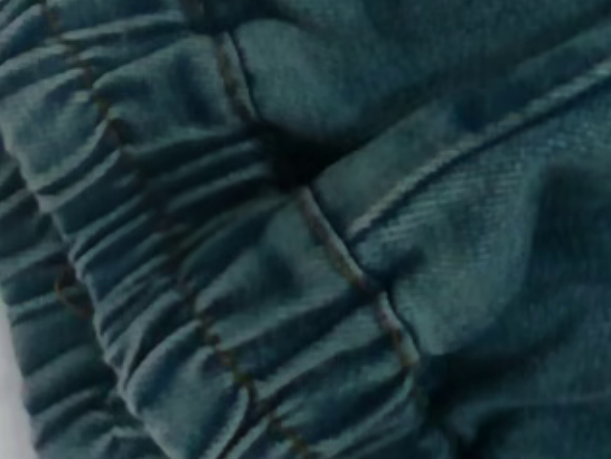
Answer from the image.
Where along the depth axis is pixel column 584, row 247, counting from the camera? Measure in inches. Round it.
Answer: 8
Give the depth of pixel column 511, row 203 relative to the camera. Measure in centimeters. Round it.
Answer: 20
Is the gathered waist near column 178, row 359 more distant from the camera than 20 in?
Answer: no
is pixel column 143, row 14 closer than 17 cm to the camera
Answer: no
